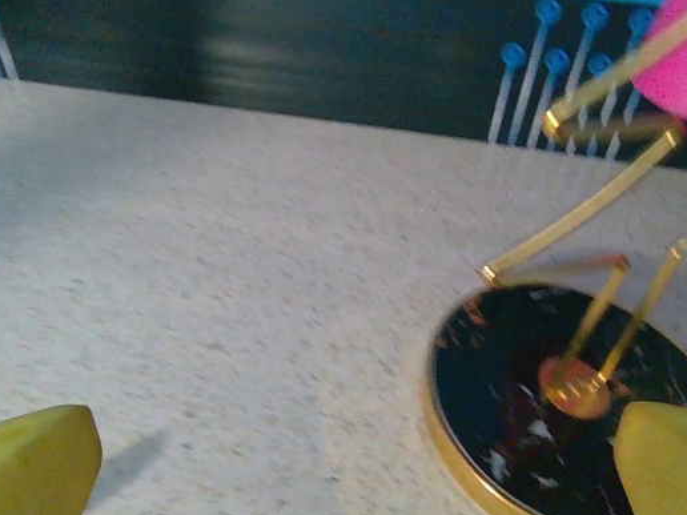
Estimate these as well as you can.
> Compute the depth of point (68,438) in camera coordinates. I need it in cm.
8.7 cm.
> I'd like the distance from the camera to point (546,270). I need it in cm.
Maybe 36.7 cm.
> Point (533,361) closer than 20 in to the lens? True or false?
true
